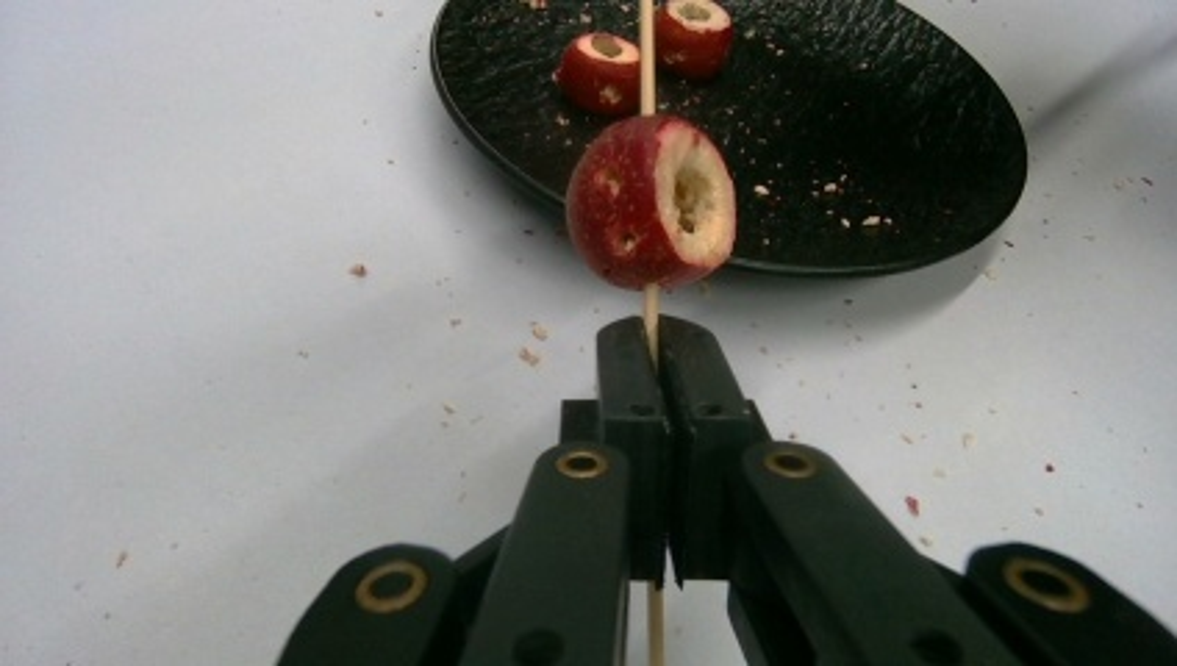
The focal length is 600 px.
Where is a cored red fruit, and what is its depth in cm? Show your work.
Pixel: (650, 203)
Edges: (650, 115), (650, 287)
Size in the image = 287 − 115 = 172 px
Actual size ≈ 2.4 cm
Depth = focal length × actual size ÷ size in the image = 600 × 2.4 ÷ 172 = 8.4 cm
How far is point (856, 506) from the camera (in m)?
0.06
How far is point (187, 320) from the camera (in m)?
0.15
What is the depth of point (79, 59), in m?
0.21
